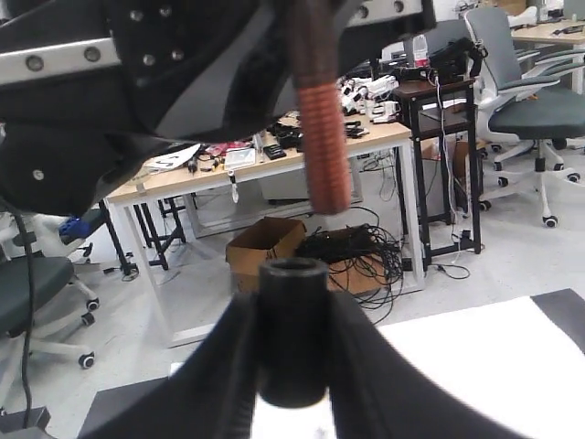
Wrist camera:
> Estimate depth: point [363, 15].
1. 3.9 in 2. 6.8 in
2.
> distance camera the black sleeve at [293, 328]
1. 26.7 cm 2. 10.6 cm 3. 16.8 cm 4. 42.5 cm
2.
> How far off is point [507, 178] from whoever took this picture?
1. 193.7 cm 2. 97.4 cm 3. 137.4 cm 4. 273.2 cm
4.
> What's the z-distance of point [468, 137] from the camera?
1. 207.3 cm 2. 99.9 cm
1.
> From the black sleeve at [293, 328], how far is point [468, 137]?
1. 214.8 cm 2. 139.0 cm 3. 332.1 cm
1.
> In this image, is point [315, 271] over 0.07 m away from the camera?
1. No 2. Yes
2.
